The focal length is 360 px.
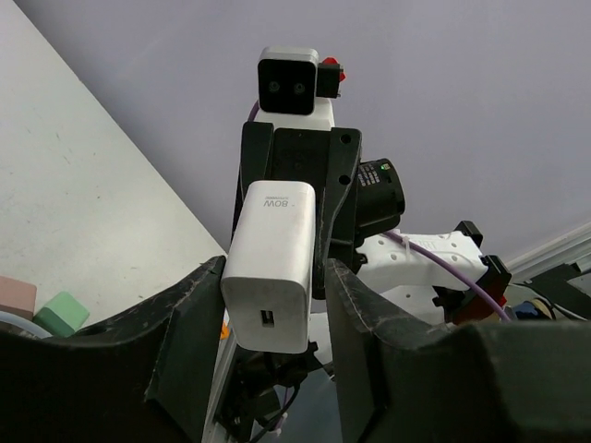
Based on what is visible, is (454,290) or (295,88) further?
(454,290)

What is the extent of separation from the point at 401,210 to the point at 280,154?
5.46 inches

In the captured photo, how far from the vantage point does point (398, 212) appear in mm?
331

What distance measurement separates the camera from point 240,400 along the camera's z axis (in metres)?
0.56

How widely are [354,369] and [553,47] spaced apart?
79.2cm

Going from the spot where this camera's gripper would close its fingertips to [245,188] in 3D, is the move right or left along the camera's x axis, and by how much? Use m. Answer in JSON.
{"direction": "left", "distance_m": 0.021}

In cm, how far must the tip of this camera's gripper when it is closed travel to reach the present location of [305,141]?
12.6

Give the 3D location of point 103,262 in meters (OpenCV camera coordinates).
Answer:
(-0.250, 0.051, 0.487)

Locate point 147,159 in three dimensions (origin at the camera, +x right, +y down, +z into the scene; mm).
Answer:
(-300, -140, 766)

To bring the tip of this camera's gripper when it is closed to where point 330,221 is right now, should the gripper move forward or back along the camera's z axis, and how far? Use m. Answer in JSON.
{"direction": "forward", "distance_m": 0.046}

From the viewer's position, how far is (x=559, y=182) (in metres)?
0.72

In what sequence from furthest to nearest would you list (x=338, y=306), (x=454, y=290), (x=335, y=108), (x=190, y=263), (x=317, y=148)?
1. (x=335, y=108)
2. (x=190, y=263)
3. (x=454, y=290)
4. (x=317, y=148)
5. (x=338, y=306)

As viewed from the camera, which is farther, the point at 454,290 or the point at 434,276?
the point at 454,290

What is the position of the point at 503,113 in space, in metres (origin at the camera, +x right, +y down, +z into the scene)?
(0.410, -0.211, 0.684)

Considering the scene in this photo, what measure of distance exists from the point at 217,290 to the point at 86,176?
51.2 cm

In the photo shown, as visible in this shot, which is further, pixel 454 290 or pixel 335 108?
pixel 335 108

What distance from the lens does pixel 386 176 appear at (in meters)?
0.32

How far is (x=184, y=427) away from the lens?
0.09m

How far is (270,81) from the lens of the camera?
0.839 feet

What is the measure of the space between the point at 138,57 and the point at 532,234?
0.89m

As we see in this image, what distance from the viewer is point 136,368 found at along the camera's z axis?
0.06 m

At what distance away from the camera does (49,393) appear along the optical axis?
0.153ft

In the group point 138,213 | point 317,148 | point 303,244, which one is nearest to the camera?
point 303,244

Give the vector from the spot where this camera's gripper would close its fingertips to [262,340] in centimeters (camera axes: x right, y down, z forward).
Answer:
(-0.6, 3.2, 0.3)

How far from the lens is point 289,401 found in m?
0.58

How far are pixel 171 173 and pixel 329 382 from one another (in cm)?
60.5

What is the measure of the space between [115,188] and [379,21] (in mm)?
542
